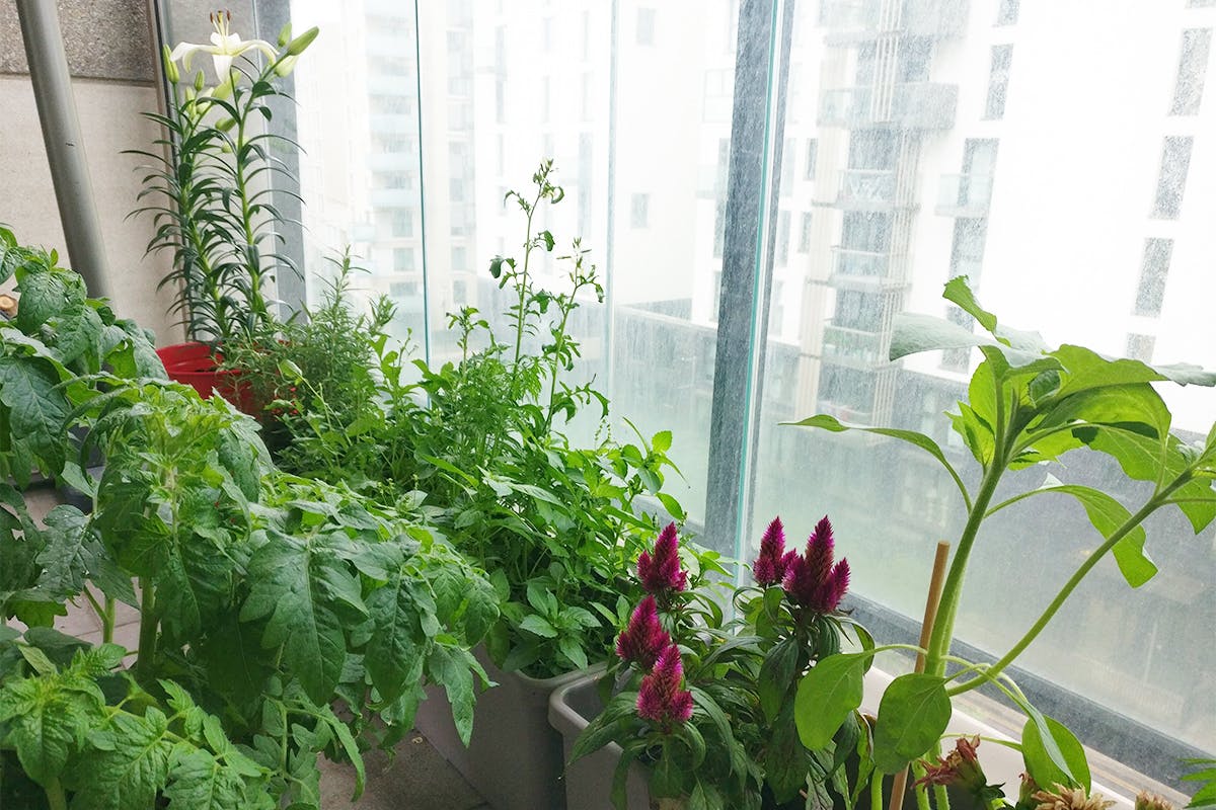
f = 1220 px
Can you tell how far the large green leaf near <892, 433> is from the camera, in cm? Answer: Somewhere near 102.5 centimeters.
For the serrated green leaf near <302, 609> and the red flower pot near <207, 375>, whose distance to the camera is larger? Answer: The red flower pot is further.
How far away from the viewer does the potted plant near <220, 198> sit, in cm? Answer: The potted plant near <220, 198> sits about 224.4 centimeters away.
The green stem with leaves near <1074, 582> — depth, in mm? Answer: Approximately 998 millimeters.
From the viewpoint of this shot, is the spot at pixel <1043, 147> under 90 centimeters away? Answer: No
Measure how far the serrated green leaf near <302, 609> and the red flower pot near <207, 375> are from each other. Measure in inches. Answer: 49.2 inches or so.
